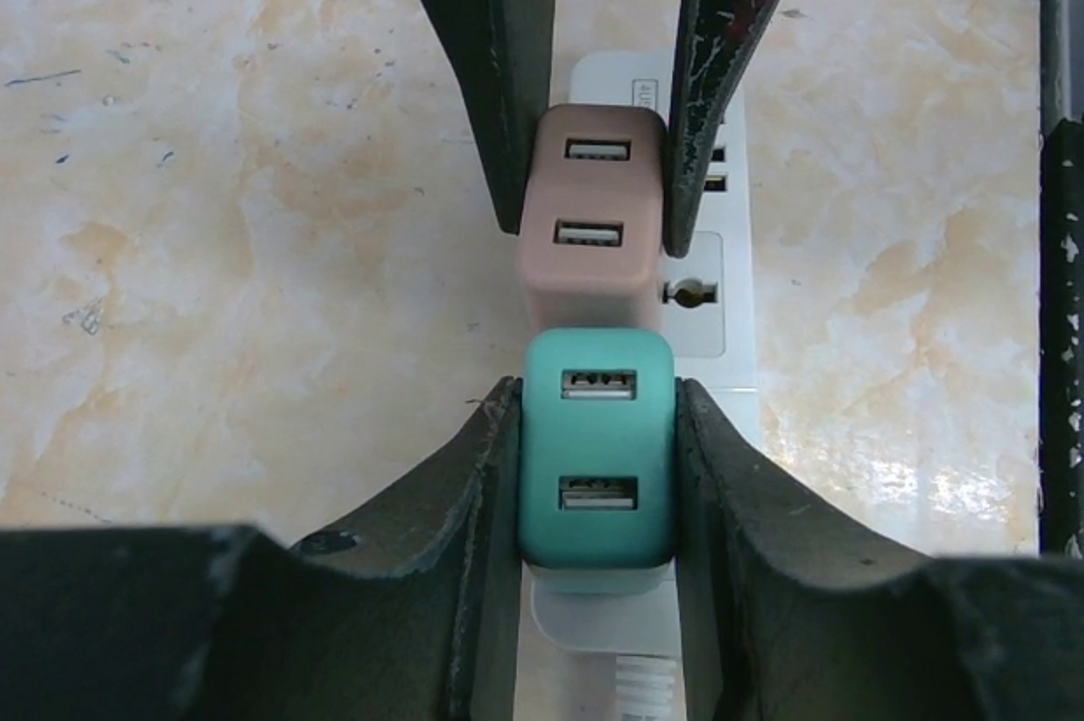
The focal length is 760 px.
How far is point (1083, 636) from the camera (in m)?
0.032
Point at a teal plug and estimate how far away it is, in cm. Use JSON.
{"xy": [594, 485], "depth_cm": 11.9}
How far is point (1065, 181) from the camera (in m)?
0.232
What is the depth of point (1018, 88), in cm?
25.0
